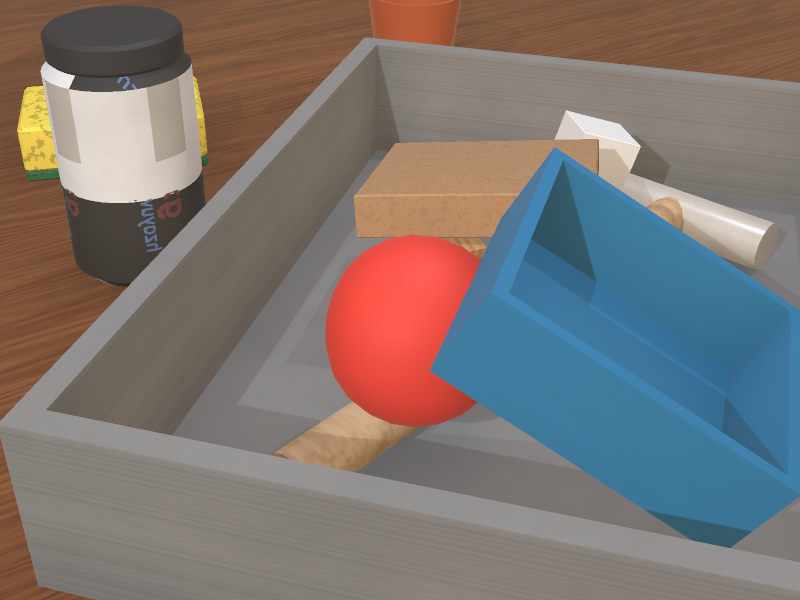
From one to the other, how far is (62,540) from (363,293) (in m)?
0.135

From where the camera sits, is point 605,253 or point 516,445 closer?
point 605,253

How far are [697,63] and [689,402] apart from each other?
1.730 feet

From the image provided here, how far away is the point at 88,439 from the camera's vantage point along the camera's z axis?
0.327 m

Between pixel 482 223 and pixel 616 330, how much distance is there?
8.5 cm

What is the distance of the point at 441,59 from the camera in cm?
64.0

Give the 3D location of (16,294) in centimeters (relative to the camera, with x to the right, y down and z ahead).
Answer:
(-19.9, -0.3, 53.7)

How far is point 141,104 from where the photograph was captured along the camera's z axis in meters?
0.488

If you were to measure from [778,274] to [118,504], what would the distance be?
37.8cm

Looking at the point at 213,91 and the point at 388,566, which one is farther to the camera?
the point at 213,91

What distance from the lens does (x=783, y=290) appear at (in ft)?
1.785

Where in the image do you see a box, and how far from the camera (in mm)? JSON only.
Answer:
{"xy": [454, 185], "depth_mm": 462}

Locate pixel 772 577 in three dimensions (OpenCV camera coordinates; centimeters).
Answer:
(10.2, 7.6, 28.3)

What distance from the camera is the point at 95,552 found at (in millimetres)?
354

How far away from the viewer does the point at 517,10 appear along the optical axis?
956mm

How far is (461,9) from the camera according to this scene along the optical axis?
0.956 meters

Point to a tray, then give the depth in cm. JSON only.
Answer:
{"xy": [649, 331], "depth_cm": 40.7}

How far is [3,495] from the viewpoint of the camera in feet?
1.352

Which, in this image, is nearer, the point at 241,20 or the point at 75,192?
the point at 75,192
